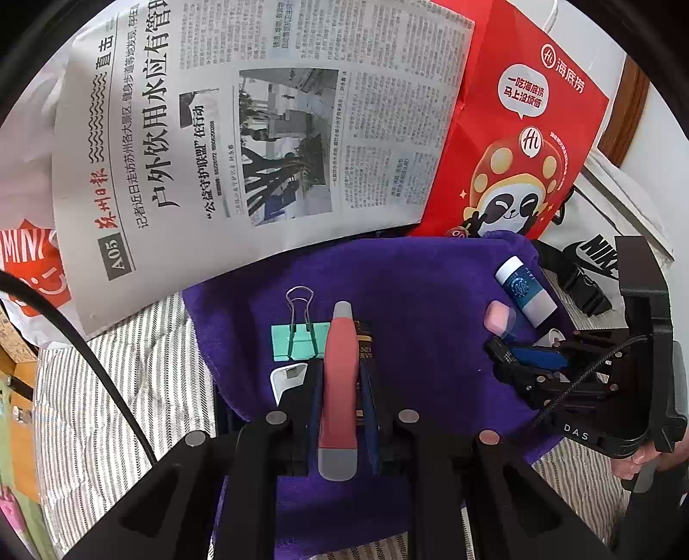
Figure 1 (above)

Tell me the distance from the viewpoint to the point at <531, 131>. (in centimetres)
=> 16.2
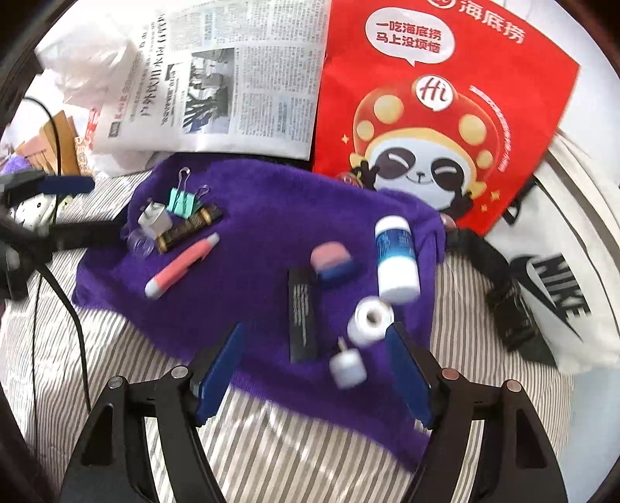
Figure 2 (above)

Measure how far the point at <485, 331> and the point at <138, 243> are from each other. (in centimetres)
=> 37.2
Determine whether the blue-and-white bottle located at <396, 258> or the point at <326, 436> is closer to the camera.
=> point at <326, 436>
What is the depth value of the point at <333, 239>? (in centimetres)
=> 23.3
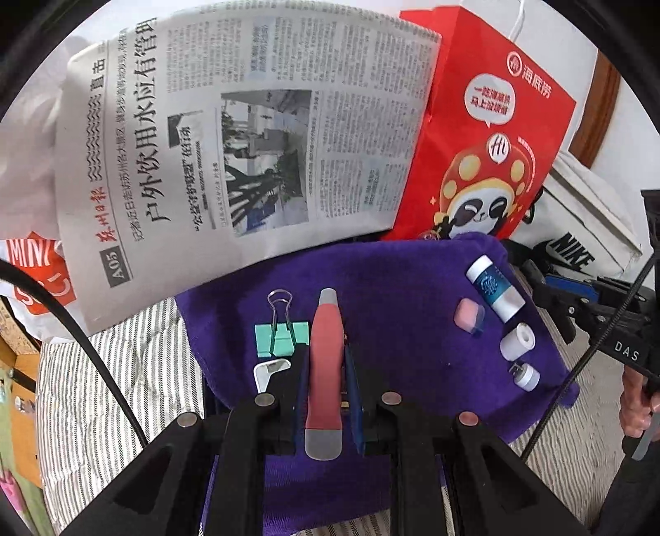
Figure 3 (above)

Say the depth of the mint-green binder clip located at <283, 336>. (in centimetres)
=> 18.5
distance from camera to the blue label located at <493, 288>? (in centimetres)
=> 23.1
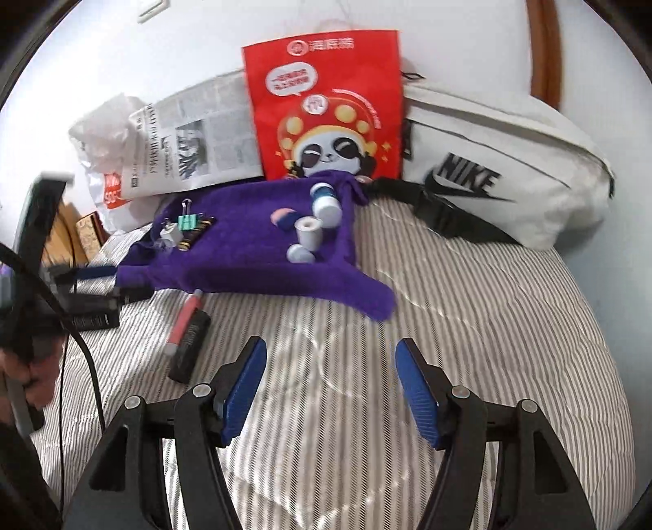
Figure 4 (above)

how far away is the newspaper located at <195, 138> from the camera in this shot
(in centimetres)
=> 34.1
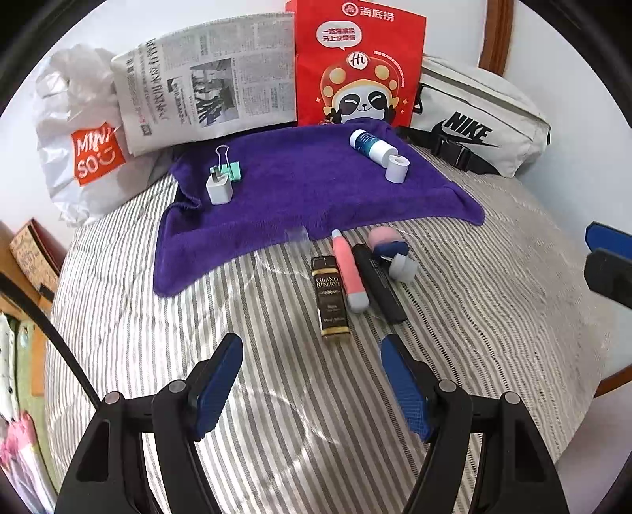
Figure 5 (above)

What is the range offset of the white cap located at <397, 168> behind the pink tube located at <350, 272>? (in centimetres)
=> 7.2
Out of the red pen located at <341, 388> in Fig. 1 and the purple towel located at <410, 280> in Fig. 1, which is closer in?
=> red pen
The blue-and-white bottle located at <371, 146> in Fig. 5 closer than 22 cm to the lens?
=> no
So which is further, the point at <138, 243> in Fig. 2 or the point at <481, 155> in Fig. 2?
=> point at <138, 243> in Fig. 2
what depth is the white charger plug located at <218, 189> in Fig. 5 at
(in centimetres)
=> 25.7
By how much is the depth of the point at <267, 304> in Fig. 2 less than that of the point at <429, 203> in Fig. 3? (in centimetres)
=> 3.4
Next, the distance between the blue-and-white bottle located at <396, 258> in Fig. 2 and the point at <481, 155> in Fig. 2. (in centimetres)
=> 13.3
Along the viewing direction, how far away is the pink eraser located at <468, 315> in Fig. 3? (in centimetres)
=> 21.6
